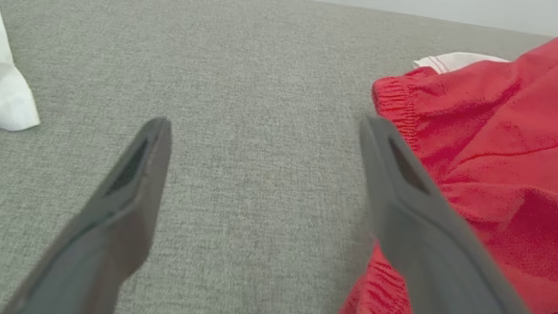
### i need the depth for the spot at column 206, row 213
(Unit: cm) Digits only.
21.5

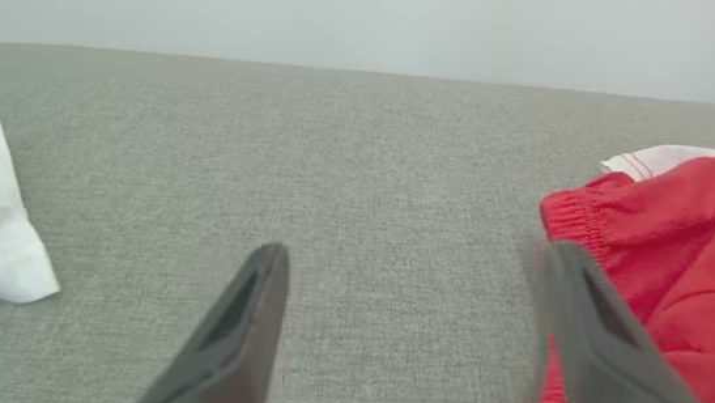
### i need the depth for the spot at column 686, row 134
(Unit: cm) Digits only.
38.5

